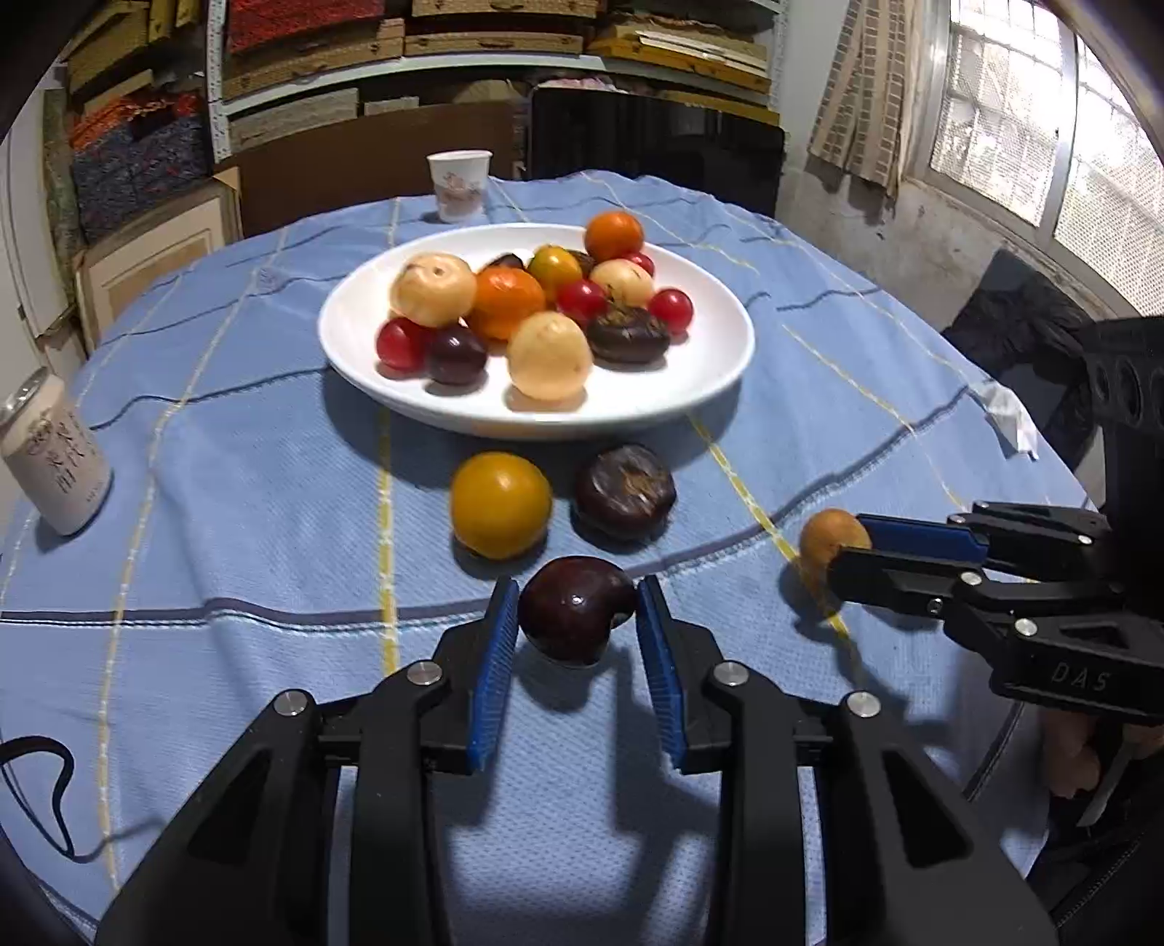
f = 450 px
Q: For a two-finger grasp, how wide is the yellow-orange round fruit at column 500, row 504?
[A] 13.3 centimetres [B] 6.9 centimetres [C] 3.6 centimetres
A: [C] 3.6 centimetres
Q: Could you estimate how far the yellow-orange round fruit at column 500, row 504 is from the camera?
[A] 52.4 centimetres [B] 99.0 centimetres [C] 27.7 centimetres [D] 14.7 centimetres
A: [D] 14.7 centimetres
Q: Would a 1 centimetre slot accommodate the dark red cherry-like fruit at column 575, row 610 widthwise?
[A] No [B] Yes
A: [A] No
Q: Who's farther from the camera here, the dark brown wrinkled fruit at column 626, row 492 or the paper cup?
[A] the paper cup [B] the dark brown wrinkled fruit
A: [A] the paper cup
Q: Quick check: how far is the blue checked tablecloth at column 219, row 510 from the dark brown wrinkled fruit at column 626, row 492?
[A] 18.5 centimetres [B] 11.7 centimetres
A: [A] 18.5 centimetres
